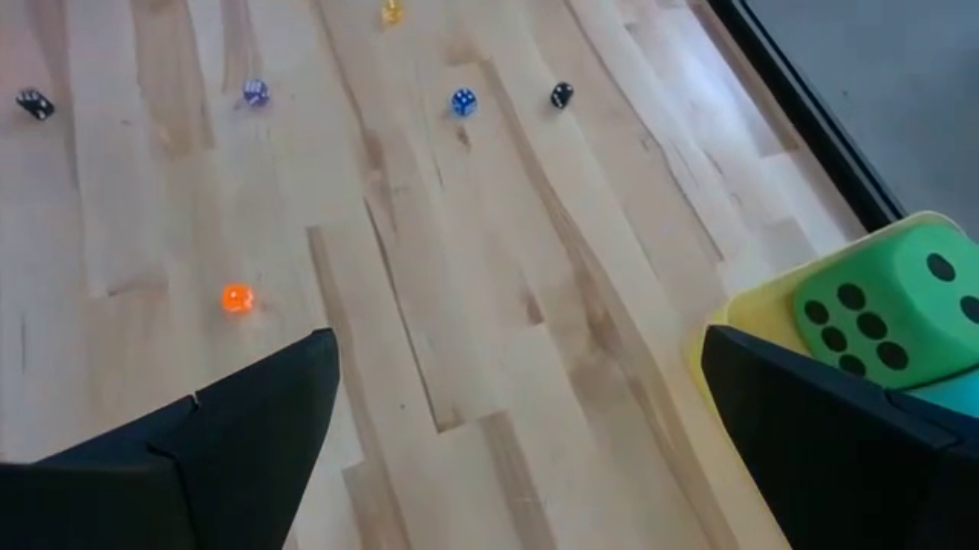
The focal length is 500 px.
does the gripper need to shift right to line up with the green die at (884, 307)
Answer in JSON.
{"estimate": true}
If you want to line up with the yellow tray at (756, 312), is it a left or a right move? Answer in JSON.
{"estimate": "right"}
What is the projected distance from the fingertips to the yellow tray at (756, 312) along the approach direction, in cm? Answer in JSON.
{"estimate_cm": 21}
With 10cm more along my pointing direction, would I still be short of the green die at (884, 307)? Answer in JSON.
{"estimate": true}
